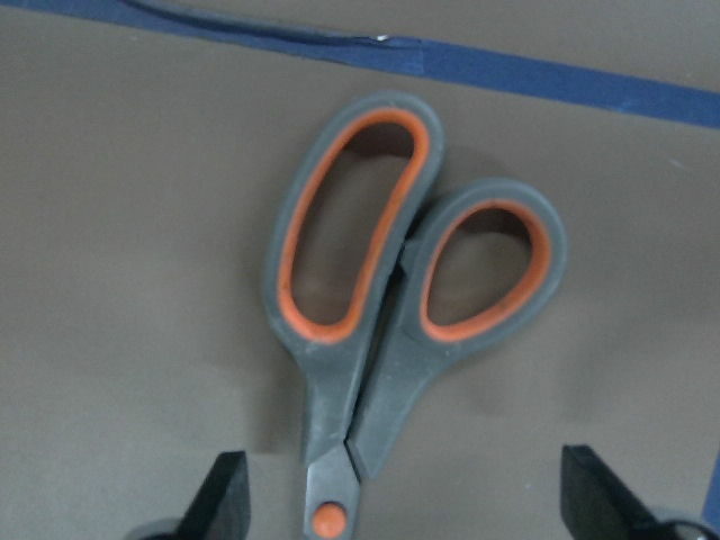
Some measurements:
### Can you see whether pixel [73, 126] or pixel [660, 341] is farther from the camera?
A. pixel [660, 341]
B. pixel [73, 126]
A

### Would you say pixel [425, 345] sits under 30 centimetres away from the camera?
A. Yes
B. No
A

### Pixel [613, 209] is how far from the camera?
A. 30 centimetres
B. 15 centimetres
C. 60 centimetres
B

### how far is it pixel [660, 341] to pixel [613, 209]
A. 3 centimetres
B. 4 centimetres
B

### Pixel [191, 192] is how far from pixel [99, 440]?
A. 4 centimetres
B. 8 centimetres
B

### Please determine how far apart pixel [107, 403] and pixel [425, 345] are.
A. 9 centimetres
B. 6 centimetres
A

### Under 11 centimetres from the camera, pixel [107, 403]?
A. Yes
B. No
B

